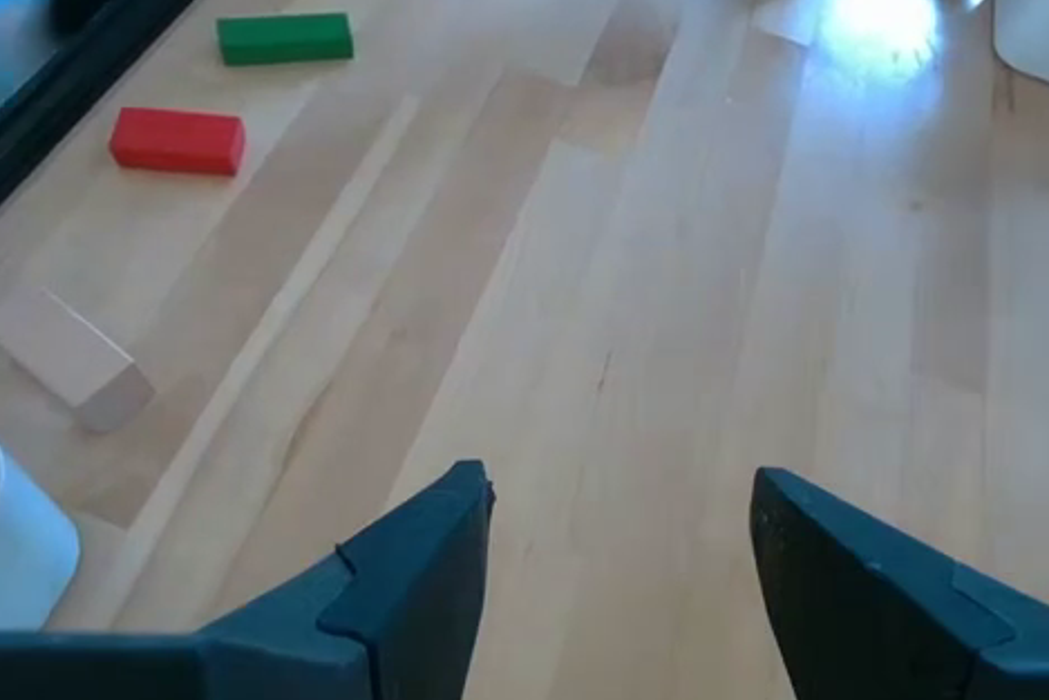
Q1. To protect a centred gripper from the green block seen at (289, 39), on which side should a bumper pad go, right or left?
A1. left

Q2. Scanning upward from the bottom edge of the image, which of the green block seen at (289, 39) or the plain tan wooden block seen at (61, 347) do you hit last?
A2. the green block

Q3. Which horizontal direction in the camera image points from the plain tan wooden block seen at (61, 347) toward the green block seen at (289, 39): right or left?
A3. right

Q4. Dragging the plain tan wooden block seen at (61, 347) to the left in the image: away from the centre or toward the centre?
A4. away from the centre

